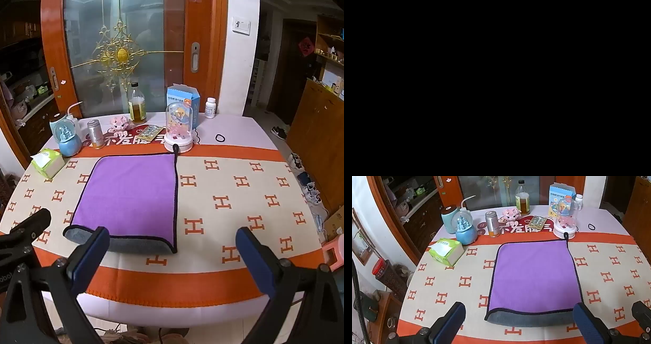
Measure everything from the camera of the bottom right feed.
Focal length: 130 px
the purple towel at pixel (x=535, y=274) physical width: 29.5 cm.
